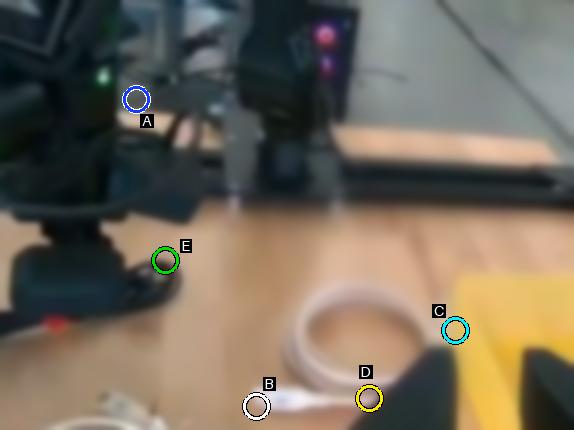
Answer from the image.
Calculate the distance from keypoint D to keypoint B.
Roughly 8.4 cm
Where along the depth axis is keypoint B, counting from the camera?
Roughly 50.1 cm
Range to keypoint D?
Roughly 50.3 cm
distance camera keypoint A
Roughly 231.0 cm
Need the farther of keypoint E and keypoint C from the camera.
Keypoint E
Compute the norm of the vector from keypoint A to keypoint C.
Roughly 191.9 cm
